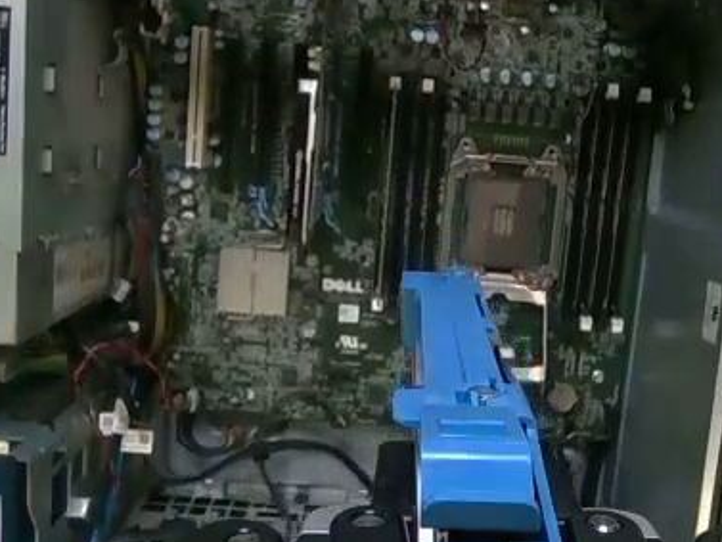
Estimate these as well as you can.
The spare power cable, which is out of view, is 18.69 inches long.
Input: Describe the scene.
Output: A computer case is open, showing a green motherboard with expansion slots, memory slots and a processor socket. A bright blue arm-like part reaches up from the bottom of the view towards the socket. Cables run along the left side, and grey metal panels stand on both sides.
Input: is the motherboard near [368, 194] closer than 30 cm to the camera
(yes/no)
Output: no
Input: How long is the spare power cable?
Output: The spare power cable is 18.69 inches long.
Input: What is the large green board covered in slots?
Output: A computer motherboard.
Input: Straight-line distance, the spot near [462, 405] to the point at [711, 246], in cm?
Output: 28.4
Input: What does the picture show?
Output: The picture shows the inside of an open computer, with a blue part extending over its motherboard.
Input: distance between the point at [422, 90] and the motherboard near [368, 194], in cm?
Output: 7.4
